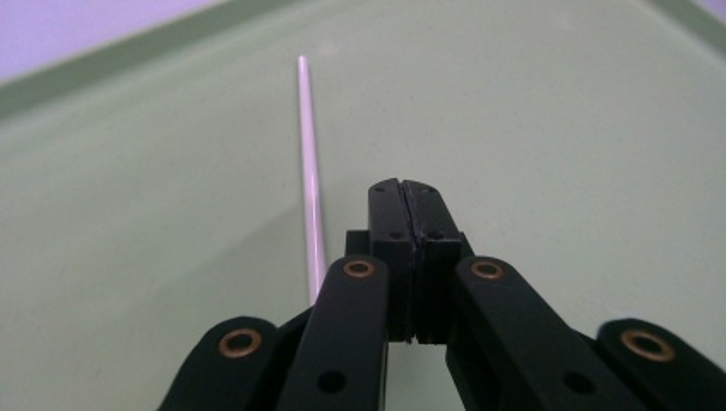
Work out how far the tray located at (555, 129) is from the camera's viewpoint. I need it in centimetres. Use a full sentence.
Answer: In camera coordinates, the tray located at (555, 129) has a depth of 16.1 centimetres.
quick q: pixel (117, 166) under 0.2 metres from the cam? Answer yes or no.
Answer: yes
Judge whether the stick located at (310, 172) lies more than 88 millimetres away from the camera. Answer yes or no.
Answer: yes
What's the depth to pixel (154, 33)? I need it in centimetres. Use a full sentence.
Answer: Pixel (154, 33) has a depth from the camera of 13.7 centimetres.
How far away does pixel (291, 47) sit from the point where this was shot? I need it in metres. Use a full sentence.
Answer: Looking through the camera, pixel (291, 47) is about 0.156 metres away.
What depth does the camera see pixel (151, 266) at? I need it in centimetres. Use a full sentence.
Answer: The camera is separated from pixel (151, 266) by 11.3 centimetres.
